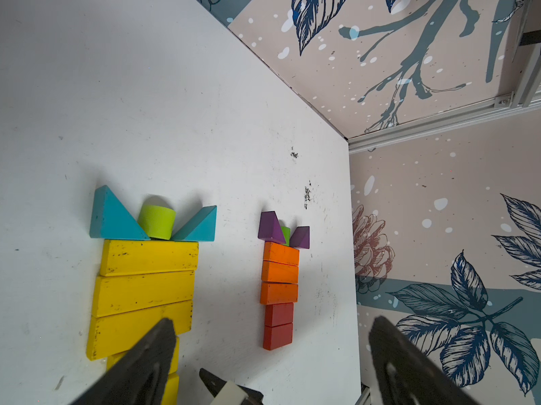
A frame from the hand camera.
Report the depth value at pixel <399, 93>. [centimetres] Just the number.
57.8
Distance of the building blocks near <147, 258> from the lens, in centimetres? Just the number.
22.2
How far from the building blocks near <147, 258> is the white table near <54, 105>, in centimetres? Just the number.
14.5
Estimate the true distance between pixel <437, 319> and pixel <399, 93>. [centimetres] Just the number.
56.0
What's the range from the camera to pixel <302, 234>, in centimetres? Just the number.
44.0
